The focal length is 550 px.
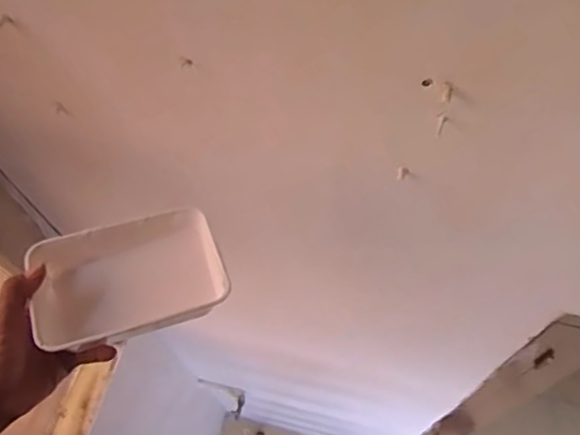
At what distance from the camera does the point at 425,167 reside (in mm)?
586

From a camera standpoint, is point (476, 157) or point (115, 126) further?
point (115, 126)

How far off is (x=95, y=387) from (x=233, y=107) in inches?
41.44

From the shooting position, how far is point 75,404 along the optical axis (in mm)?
1387

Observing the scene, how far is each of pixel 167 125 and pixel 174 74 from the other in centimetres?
7.6

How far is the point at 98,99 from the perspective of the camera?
0.670m

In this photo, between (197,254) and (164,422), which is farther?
(164,422)

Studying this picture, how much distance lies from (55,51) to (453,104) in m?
0.444

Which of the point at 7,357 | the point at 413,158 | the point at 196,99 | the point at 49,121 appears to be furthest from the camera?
the point at 49,121

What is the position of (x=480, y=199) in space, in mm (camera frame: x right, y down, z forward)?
(216, -21, 620)

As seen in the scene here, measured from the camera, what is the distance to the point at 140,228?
0.543 m

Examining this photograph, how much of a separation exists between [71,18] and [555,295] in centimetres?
72.1

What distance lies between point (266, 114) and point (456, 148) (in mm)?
214

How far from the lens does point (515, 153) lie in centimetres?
53.8

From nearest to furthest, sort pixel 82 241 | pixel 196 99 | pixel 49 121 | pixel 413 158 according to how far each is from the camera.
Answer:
pixel 82 241 < pixel 413 158 < pixel 196 99 < pixel 49 121

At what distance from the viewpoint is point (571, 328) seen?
86.2 cm

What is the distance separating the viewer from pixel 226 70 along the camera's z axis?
60.0cm

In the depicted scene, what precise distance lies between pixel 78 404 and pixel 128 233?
1.037 metres

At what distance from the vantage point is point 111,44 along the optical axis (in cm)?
61.2

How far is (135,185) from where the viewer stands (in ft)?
2.553

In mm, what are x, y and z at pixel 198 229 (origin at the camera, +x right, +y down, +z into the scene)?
(-91, 12, 541)

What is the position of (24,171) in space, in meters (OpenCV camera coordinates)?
(-0.399, -0.069, 0.822)

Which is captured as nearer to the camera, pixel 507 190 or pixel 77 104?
pixel 507 190
